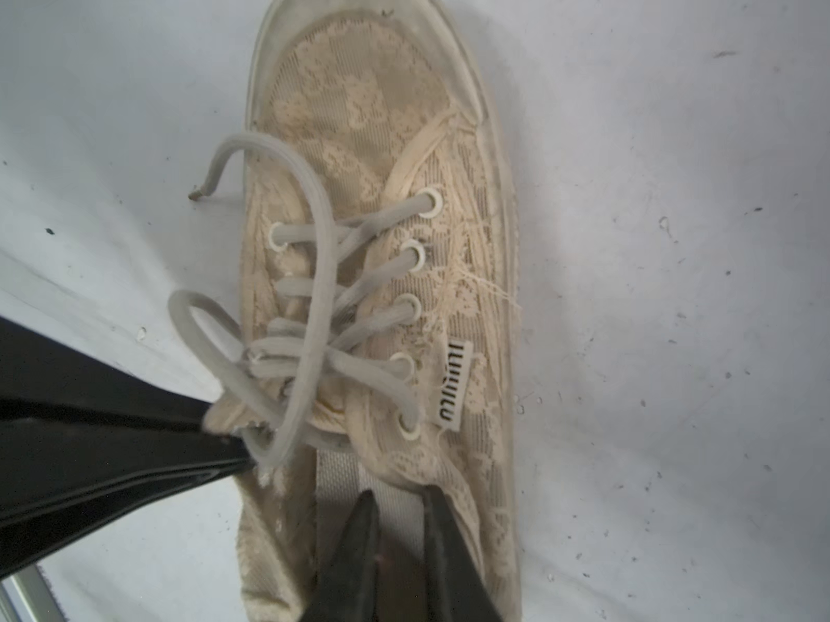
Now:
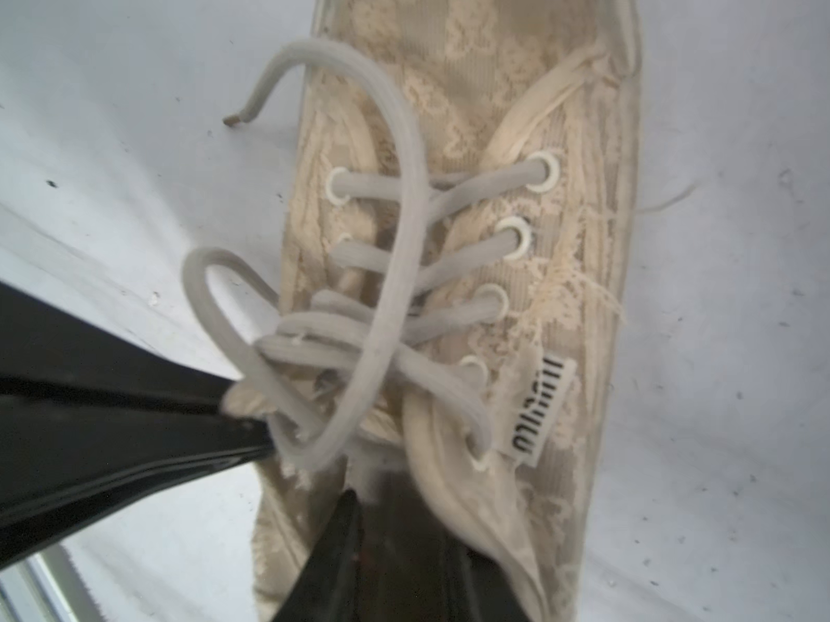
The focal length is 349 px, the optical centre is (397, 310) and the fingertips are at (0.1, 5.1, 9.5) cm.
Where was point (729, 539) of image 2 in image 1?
[645, 530]
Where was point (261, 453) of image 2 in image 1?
[239, 466]
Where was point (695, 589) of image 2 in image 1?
[620, 578]
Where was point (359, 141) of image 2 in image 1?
[288, 200]
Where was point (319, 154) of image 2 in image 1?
[260, 215]
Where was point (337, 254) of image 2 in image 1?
[282, 289]
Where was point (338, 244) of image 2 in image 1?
[282, 281]
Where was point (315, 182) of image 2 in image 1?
[260, 236]
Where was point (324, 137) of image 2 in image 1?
[262, 202]
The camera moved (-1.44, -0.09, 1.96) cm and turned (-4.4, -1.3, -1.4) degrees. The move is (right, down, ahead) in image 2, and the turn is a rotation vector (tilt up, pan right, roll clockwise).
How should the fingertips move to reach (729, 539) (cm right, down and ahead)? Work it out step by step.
Match in image 1: (645, 530)
Lens distortion: small
With the camera's turn undone = (645, 530) rotated by (4.4, 1.3, 1.4) degrees = (641, 503)
Shift in x = 641 - 729 = -88 px
Pixels from centre = 641 - 397 = 244 px
Depth = (focal length · move right - pixels from centre · move ahead) / shift = (349 · (-1.44) - 244 · 1.96) / (-88) = (-502.56 - 478.24) / (-88) = -980.8 / (-88) = 11.1 cm
Right of the camera ≈ 10.6 cm
Down from the camera ≈ 6.8 cm
From the fingertips = (right, down, depth) - fingertips = (10.6, 6.8, 11.1) - (0.1, 5.1, 9.5) = (10.5, 1.7, 1.6) cm
Would the fingertips close on that exact spot? no
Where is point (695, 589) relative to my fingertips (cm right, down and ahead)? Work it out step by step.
Match in image 1: (620, 578)
Lens distortion: small
With the camera's turn undone = (620, 578) rotated by (4.4, 1.3, 1.4) degrees = (613, 546)
Shift in x = 613 - 695 = -82 px
Pixels from centre = 613 - 397 = 216 px
Depth = (focal length · move right - pixels from centre · move ahead) / shift = (349 · (-1.44) - 216 · 1.96) / (-82) = (-502.56 - 423.36) / (-82) = -925.92 / (-82) = 11.3 cm
Right of the camera ≈ 9.7 cm
Down from the camera ≈ 8.4 cm
From the fingertips = (right, down, depth) - fingertips = (9.7, 8.4, 11.3) - (0.1, 5.1, 9.5) = (9.6, 3.3, 1.8) cm
Would the fingertips close on that exact spot? no
